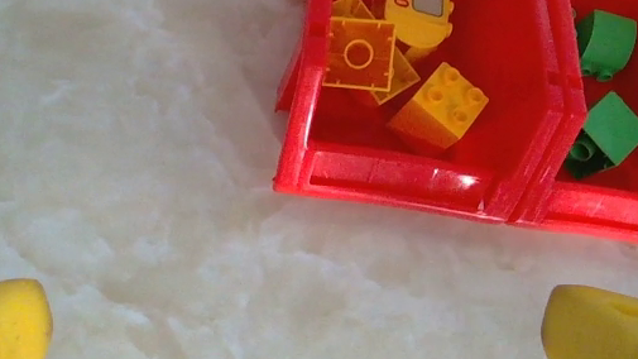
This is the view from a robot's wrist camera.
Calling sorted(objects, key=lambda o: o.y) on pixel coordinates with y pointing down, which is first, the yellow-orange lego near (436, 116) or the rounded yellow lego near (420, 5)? The rounded yellow lego
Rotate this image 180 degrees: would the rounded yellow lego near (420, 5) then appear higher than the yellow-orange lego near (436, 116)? No
